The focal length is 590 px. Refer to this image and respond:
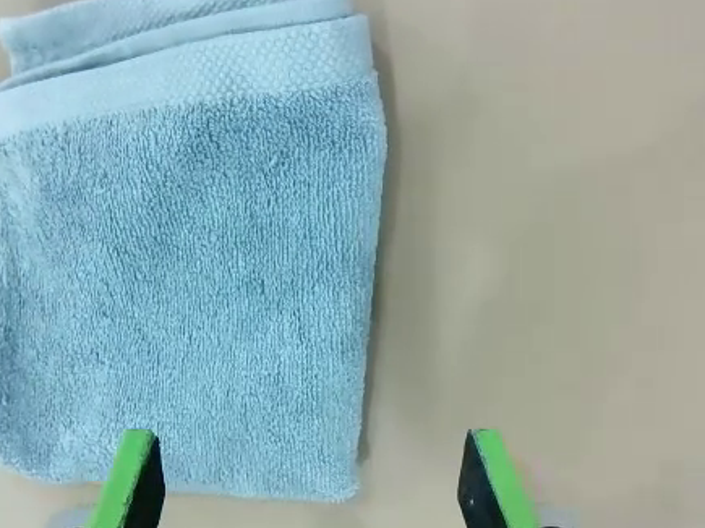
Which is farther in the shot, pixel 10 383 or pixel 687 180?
pixel 10 383

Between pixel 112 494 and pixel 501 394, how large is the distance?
146mm

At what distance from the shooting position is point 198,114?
189 millimetres

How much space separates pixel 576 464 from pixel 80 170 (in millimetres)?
223

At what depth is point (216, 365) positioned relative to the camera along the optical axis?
217 millimetres

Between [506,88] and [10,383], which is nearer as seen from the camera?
[506,88]

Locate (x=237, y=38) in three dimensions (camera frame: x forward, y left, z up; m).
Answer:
(0.179, 0.036, 0.074)

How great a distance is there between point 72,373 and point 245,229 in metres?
0.105

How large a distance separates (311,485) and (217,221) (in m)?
0.106

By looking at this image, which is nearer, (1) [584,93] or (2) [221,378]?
(1) [584,93]

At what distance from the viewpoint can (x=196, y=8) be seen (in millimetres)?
197

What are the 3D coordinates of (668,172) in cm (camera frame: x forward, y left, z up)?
(18.0, -10.9, 3.2)

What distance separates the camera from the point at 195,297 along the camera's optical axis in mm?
214

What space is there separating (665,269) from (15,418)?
263 millimetres

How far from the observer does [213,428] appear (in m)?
0.220

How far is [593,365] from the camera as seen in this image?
0.200m

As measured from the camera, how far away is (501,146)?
191 mm

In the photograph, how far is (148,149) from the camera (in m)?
0.197

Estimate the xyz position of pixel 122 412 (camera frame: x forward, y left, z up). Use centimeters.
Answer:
(22.7, 9.6, -6.2)

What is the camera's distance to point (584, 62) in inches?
7.02

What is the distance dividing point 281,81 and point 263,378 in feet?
0.349
